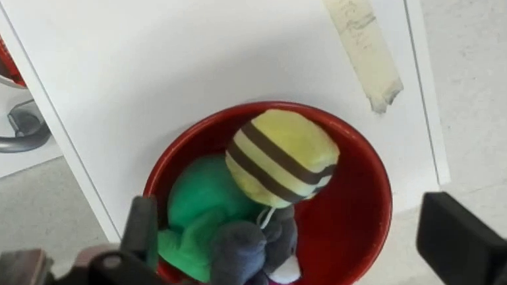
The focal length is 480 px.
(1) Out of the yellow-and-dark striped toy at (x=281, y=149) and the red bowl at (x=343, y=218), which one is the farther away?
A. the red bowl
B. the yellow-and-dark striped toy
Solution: A
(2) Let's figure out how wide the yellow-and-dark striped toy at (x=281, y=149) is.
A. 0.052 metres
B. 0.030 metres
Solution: A
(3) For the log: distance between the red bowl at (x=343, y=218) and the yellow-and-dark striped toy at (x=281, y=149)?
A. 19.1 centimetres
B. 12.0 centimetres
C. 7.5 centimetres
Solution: B
